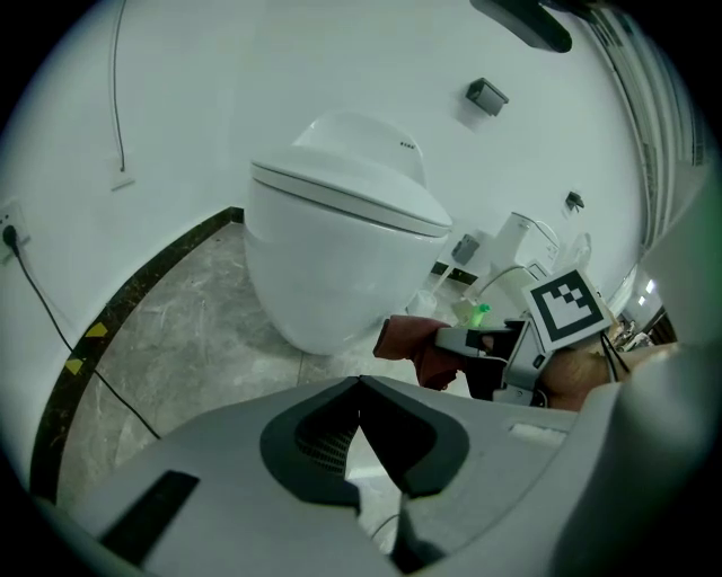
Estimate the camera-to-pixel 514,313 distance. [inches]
26.3 inches
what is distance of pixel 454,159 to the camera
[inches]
26.8 inches
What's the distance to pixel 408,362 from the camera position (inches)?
21.1 inches
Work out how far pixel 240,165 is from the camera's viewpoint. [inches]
25.8 inches
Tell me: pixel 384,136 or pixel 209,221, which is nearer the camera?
Pixel 384,136
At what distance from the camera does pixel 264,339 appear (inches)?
17.0 inches
